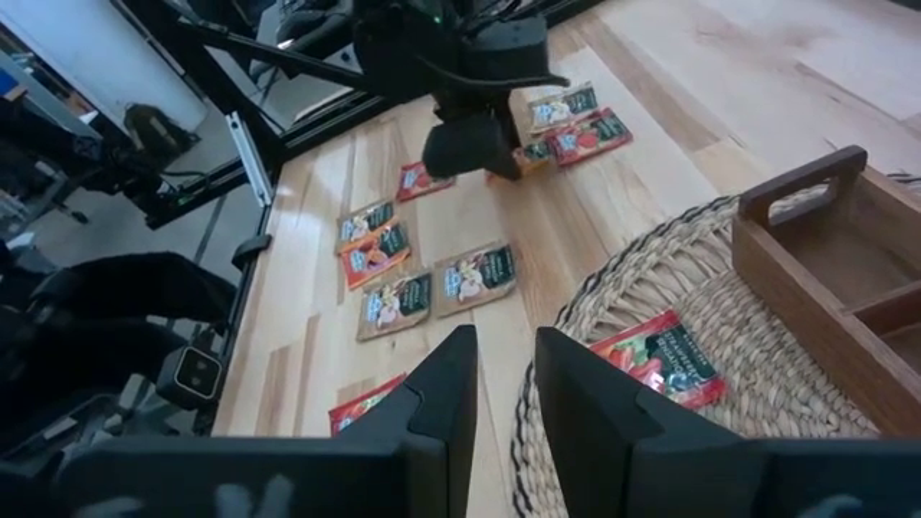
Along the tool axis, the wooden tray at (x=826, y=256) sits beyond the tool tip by 0.175 m.
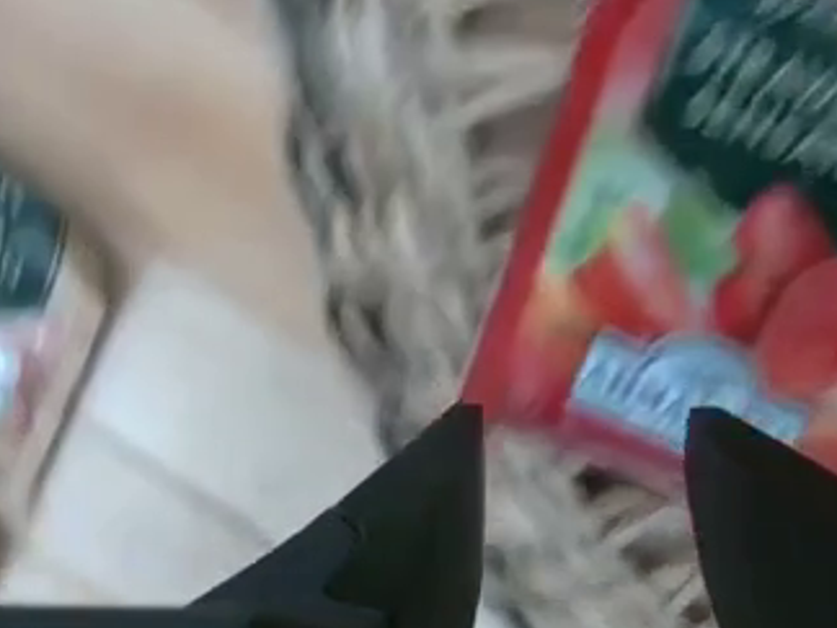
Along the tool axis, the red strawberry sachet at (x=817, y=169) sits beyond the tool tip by 0.006 m.
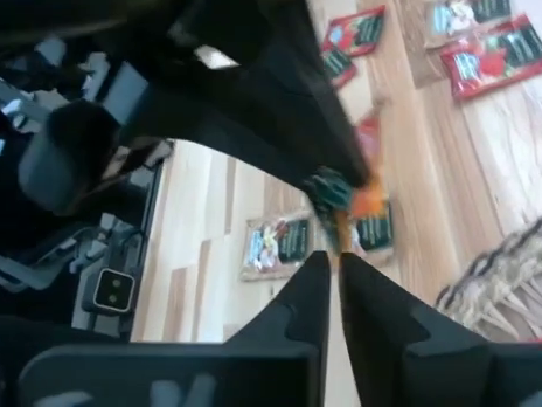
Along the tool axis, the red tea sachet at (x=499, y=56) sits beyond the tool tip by 0.250 m.
